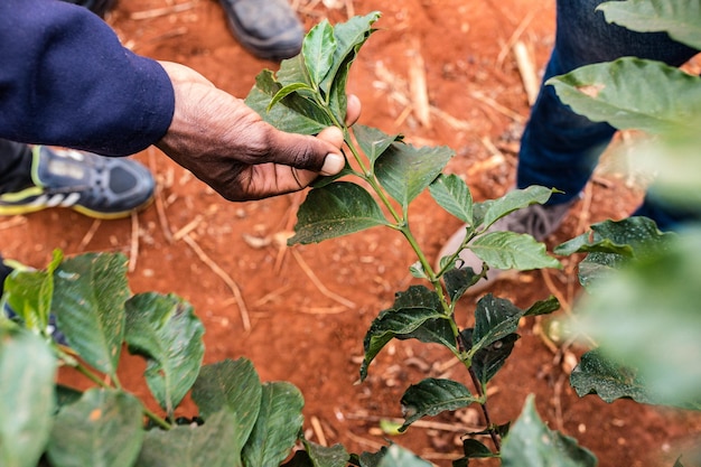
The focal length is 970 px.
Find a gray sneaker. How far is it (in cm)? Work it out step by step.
Pixel: (508, 223)
Edge pixels: (439, 260), (578, 198)
Span in pixels = sqrt((578 - 439)**2 + (260 - 198)**2) = 152 px
Actual span ~ 23.8 cm
Depth = focal length * actual span / span in pixels = 970 * 23.8 / 152 = 151.9 cm
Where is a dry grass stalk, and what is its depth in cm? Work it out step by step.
Pixel: (223, 278)
Edge pixels: (188, 234), (250, 329)
Span in pixels = sqrt((250 - 188)**2 + (329 - 234)**2) = 113 px
Actual span ~ 18.0 cm
Depth = focal length * actual span / span in pixels = 970 * 18.0 / 113 = 154.5 cm
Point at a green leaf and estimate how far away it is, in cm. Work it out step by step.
Pixel: (166, 344)
Edge pixels: (152, 292), (171, 416)
Span in pixels = sqrt((171 - 152)**2 + (416 - 292)**2) = 125 px
Actual span ~ 10.6 cm
Depth = focal length * actual span / span in pixels = 970 * 10.6 / 125 = 82.3 cm
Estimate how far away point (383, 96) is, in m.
1.727
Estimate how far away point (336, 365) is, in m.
1.459
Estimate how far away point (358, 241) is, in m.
1.570
